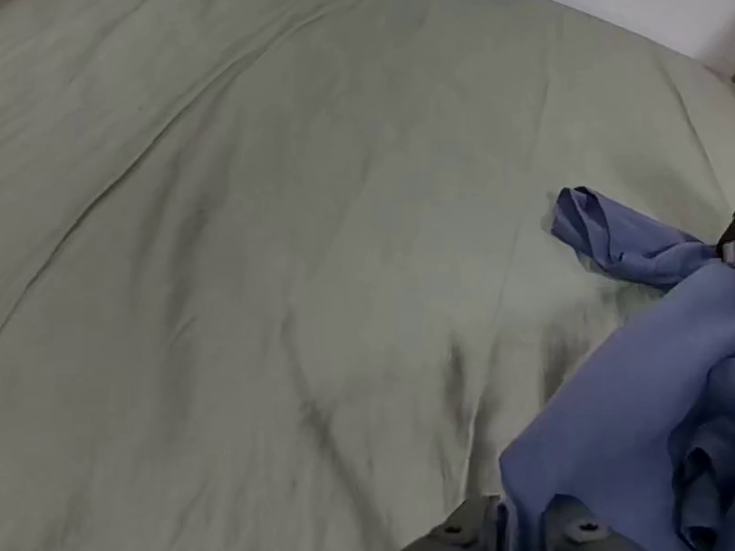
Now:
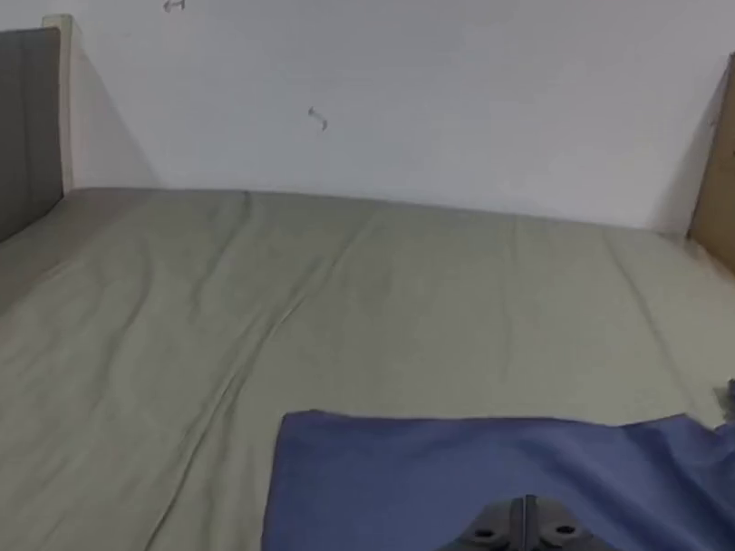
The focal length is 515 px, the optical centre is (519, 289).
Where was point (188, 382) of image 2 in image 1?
[182, 63]
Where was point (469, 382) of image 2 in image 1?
[498, 116]
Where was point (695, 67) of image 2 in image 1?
out of view
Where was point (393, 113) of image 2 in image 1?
out of view
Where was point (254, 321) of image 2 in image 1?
[269, 23]
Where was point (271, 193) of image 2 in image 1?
out of view
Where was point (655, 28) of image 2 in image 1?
out of view
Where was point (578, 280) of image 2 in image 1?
[622, 71]
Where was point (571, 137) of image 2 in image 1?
out of view
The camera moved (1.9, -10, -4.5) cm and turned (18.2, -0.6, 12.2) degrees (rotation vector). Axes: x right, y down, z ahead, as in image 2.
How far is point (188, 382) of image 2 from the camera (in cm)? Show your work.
In image 1: (182, 63)
Lens distortion: too large to triangulate
Depth: about 42.6 cm
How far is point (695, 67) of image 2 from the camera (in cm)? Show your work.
In image 1: out of view, so can't triangulate
Depth: about 109.8 cm
